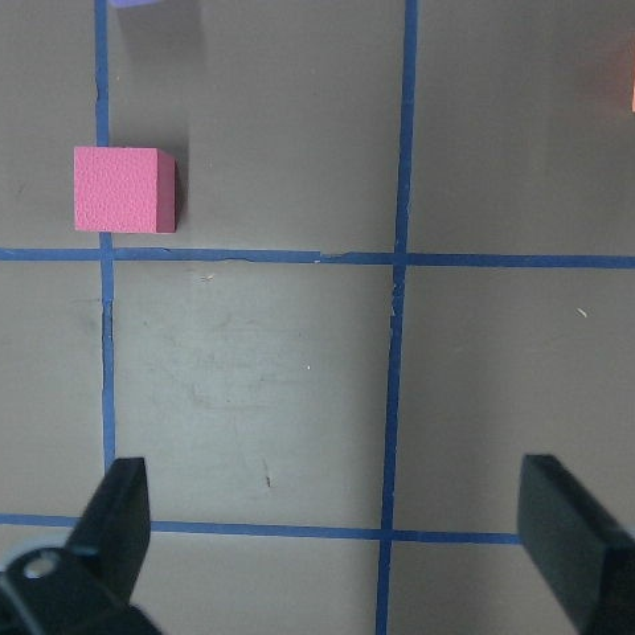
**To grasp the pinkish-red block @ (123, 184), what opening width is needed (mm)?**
72

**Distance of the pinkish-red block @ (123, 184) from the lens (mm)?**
440

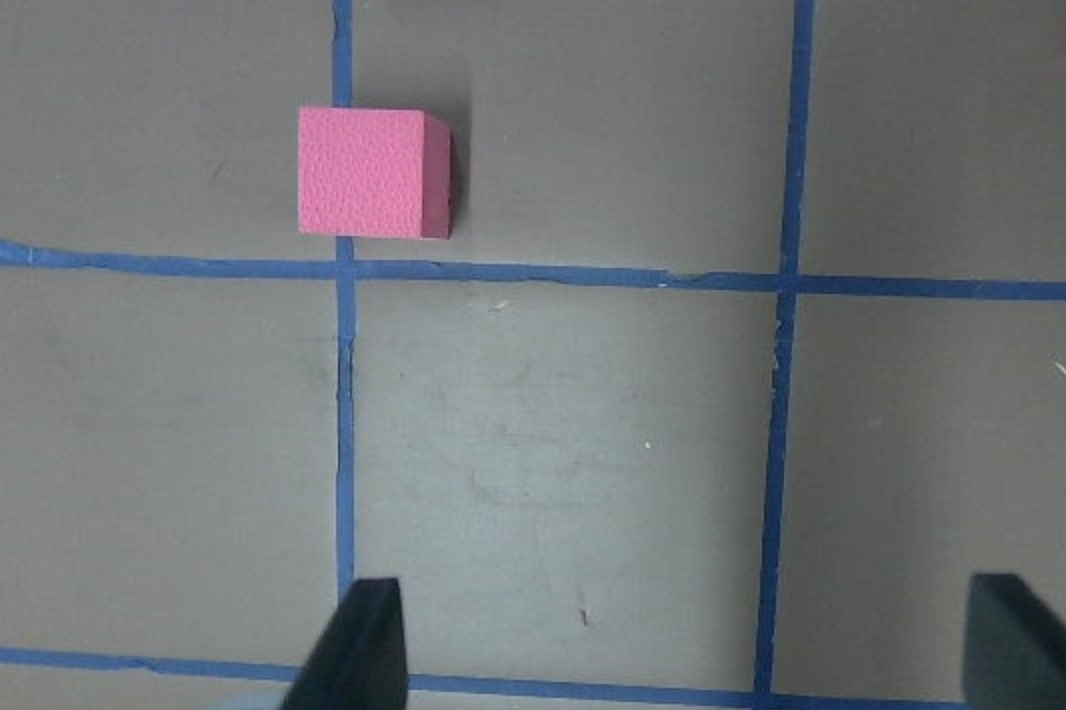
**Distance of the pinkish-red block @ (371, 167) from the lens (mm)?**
443

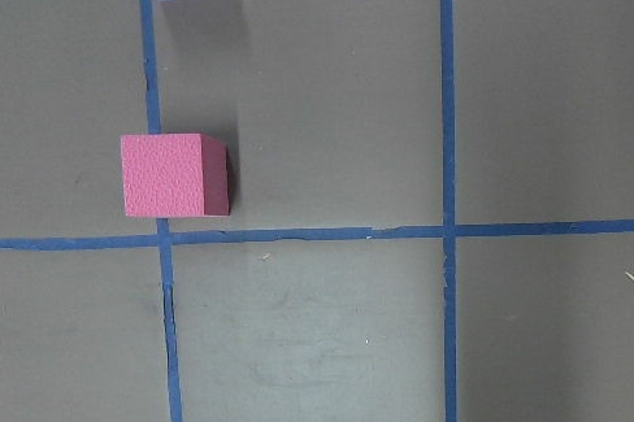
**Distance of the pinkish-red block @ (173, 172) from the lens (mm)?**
444

